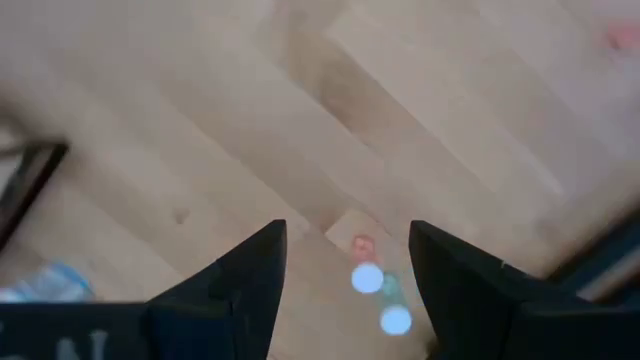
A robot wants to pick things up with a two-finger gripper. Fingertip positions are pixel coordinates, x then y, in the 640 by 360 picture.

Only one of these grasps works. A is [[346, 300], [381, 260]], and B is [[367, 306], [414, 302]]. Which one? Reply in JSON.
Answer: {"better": "B", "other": "misses"}

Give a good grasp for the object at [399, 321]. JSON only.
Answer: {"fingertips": [[366, 304], [416, 295]]}

